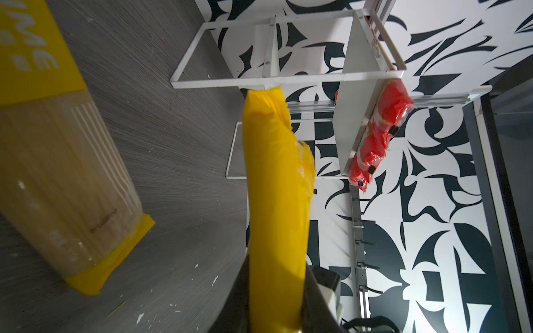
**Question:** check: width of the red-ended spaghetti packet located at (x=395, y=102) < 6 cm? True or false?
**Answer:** True

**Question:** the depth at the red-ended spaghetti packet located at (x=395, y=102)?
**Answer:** Estimated at 25.6 cm.

